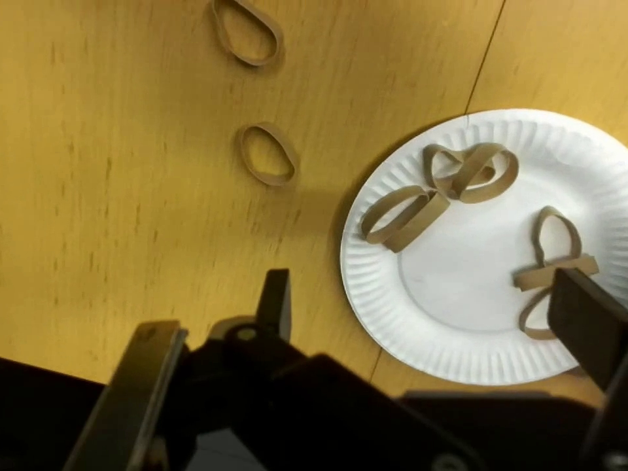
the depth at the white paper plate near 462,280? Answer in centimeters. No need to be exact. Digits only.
37
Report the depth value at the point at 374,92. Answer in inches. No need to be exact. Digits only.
13
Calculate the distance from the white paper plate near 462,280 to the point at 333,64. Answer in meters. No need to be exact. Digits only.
0.19
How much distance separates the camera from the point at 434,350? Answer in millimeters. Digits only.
406
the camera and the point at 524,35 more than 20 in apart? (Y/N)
N.
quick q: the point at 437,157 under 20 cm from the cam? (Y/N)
N.
